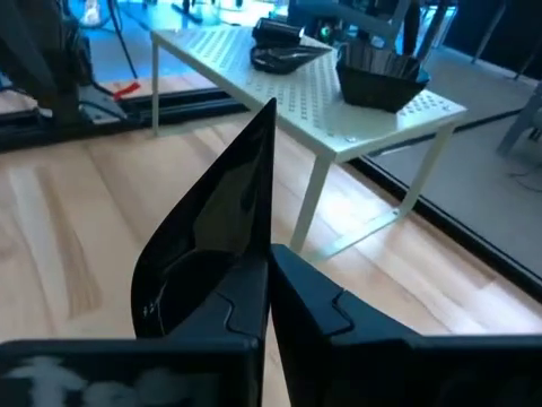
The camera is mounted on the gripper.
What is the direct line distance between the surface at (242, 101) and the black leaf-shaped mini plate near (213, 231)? About 26.1cm.
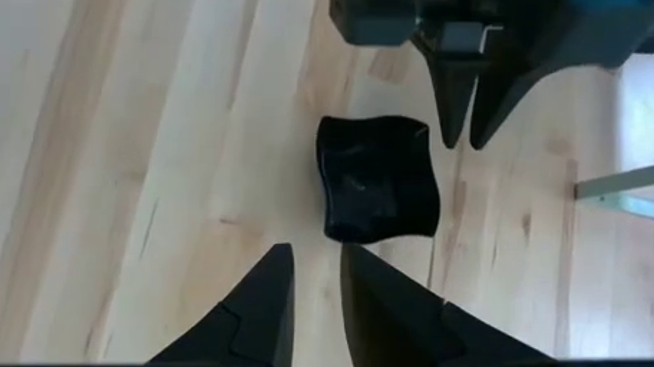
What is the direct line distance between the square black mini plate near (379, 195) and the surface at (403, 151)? About 3.9cm.
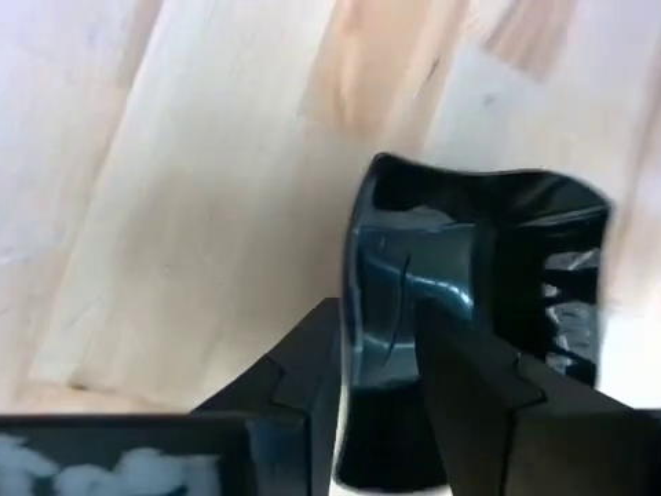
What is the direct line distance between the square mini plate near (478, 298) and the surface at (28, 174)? About 12.6cm.
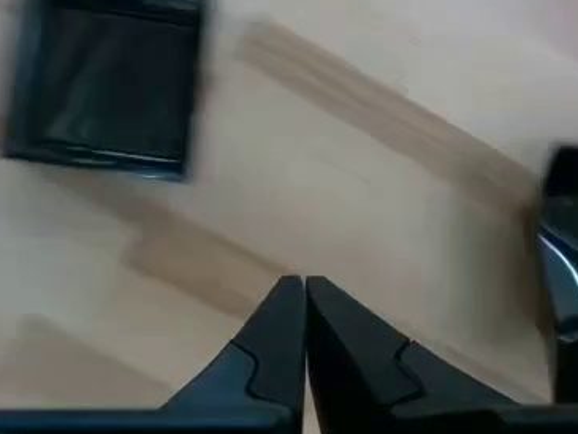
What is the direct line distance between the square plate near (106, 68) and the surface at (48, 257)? About 6.7cm.
